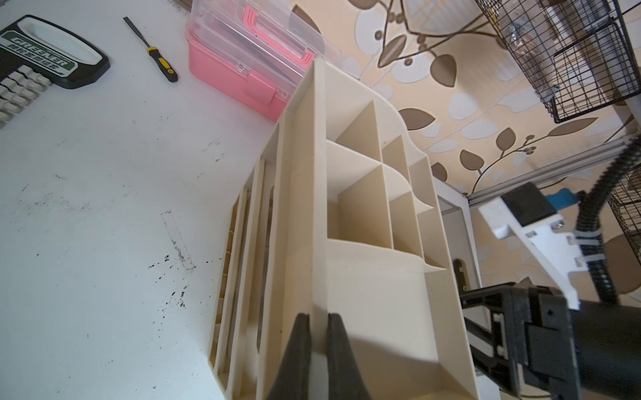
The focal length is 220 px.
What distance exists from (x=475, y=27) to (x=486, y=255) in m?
0.65

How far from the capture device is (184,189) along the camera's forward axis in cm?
34.3

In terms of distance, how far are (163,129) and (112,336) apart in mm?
272

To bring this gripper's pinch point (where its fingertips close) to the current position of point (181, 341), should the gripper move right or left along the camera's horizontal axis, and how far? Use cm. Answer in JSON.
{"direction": "left", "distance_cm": 17.4}

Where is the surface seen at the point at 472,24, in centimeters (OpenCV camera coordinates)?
(29.3, -31.6, 42.6)

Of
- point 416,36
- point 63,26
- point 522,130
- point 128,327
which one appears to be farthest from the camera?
point 522,130

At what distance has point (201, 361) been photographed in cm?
28.5

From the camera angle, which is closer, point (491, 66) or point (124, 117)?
point (124, 117)

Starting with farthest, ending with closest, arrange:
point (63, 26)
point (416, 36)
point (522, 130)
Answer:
point (522, 130) → point (416, 36) → point (63, 26)

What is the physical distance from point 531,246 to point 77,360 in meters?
0.46

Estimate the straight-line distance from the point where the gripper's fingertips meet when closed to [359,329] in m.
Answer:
0.08

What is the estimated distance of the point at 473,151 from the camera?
676 millimetres

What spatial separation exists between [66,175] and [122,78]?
16.8cm

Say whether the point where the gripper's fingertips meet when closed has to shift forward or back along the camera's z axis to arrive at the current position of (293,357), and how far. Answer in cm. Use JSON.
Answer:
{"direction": "back", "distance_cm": 2.5}

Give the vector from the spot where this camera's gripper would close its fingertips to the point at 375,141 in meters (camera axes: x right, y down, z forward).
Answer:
(0.046, -0.095, 0.089)

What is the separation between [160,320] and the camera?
10.95 inches

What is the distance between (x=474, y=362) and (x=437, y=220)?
0.12m

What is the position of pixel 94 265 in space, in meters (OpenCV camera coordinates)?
(-0.267, 0.074, 0.265)

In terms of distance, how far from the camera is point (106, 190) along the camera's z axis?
0.965 feet

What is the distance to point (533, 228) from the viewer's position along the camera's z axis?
0.667ft

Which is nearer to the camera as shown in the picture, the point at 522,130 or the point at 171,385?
the point at 171,385

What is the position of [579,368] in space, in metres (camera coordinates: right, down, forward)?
(0.187, 0.114, 0.159)

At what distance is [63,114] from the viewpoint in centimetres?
29.8

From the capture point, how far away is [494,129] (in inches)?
23.76

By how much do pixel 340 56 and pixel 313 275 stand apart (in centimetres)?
51.2

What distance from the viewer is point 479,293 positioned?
0.20 m
